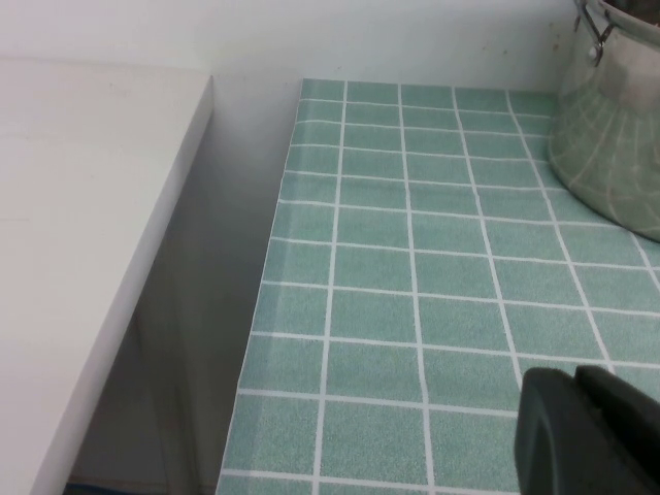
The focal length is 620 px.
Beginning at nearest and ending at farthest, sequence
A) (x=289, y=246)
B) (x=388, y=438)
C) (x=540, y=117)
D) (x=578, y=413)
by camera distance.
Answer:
(x=578, y=413) < (x=388, y=438) < (x=289, y=246) < (x=540, y=117)

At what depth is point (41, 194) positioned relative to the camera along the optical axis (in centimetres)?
39.5

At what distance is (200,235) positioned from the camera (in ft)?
2.112

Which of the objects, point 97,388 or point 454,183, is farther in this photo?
point 454,183

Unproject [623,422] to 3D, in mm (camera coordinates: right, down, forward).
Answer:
(43, 24, 90)

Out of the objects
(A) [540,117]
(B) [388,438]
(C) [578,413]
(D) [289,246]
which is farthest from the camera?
(A) [540,117]

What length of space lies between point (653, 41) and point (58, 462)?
35.9 centimetres

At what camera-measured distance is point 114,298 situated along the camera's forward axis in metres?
0.329

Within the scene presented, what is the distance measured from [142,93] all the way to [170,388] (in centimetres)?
34.6

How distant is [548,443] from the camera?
0.296 ft

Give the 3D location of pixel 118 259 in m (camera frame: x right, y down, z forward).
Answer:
(-0.117, 0.002, 0.353)

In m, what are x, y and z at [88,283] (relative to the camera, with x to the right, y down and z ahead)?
(-0.128, 0.015, 0.337)

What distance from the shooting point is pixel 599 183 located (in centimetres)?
39.8

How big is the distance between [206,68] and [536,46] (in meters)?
0.277

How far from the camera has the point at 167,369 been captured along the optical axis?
2.270 ft

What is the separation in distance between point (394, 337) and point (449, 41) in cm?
30.7

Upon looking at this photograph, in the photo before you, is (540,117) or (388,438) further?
(540,117)

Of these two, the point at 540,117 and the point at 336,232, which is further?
the point at 540,117

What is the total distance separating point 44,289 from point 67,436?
90 millimetres

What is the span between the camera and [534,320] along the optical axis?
1.084ft

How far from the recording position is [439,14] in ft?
1.657

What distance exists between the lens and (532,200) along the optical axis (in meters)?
0.418
